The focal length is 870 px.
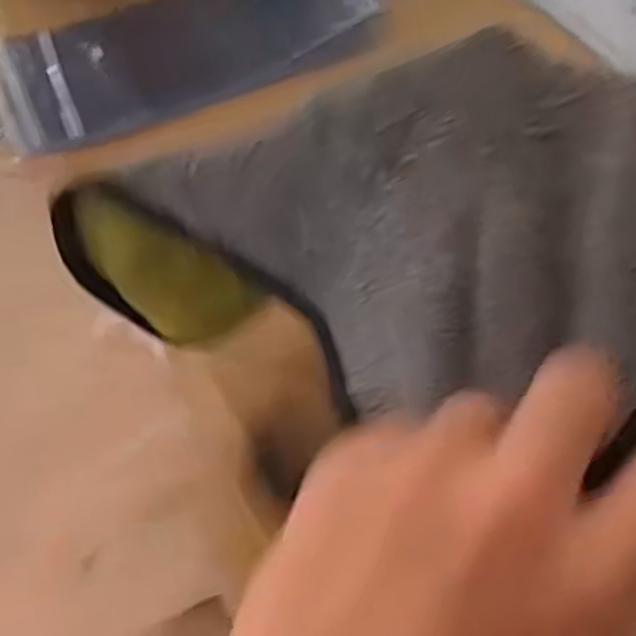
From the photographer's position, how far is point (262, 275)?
12.11 inches

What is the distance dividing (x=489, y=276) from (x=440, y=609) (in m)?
0.12

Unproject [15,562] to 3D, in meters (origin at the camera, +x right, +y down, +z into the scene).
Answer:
(-0.141, 0.114, 0.392)

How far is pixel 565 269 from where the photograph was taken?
0.25 meters

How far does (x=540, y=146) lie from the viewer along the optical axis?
26.5 centimetres

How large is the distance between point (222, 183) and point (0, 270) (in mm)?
277

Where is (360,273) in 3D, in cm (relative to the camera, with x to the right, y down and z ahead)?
(1.4, -1.4, 28.3)

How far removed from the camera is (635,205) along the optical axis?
25.1cm

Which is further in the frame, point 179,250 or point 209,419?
point 209,419

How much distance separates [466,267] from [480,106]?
0.05m

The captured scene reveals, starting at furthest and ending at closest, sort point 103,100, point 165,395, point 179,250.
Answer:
point 103,100 > point 165,395 > point 179,250

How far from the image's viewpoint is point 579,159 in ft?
0.85

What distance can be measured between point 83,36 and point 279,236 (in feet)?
1.46

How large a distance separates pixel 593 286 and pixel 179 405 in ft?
0.85

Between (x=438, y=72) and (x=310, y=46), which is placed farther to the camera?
(x=310, y=46)

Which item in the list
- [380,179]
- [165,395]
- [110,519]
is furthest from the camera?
[165,395]

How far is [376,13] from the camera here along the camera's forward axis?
0.65 metres

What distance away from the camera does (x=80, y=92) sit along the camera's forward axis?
0.62 m

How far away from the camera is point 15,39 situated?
26.73 inches

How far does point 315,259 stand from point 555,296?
82mm

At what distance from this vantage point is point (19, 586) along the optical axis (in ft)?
1.26

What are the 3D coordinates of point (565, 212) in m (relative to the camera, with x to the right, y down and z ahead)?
(0.071, -0.030, 0.256)

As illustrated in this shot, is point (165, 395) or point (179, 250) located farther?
point (165, 395)
